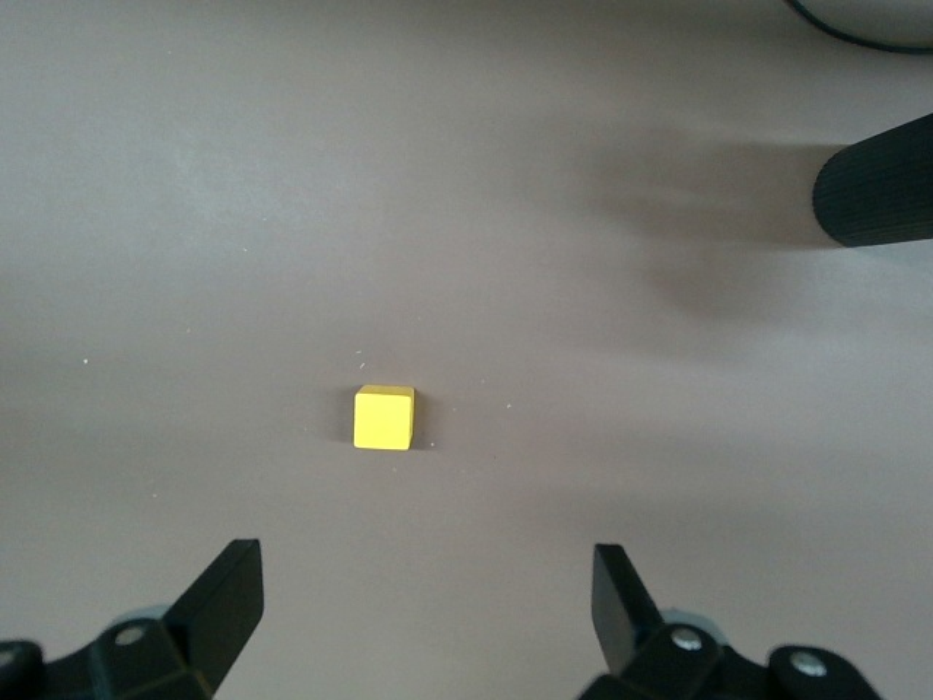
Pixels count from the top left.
- the block at x=384, y=420 lateral displacement: Left 6.0 centimeters
- distance camera to the block at x=384, y=420: 48.8 centimeters
